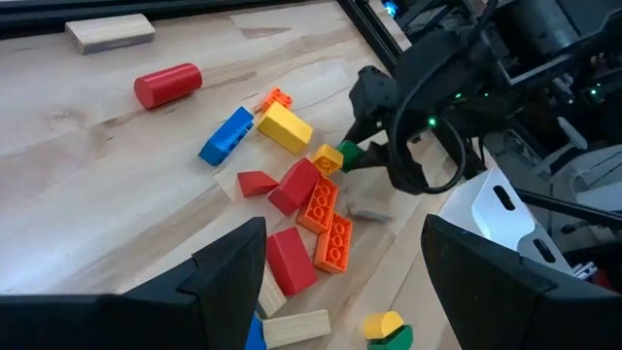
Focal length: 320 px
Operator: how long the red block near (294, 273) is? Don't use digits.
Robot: six centimetres
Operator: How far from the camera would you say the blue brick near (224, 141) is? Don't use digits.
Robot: thirty-two centimetres
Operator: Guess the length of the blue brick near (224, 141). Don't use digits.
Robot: seven centimetres
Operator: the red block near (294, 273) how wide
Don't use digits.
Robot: four centimetres
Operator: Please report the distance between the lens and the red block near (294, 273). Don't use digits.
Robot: thirty-one centimetres
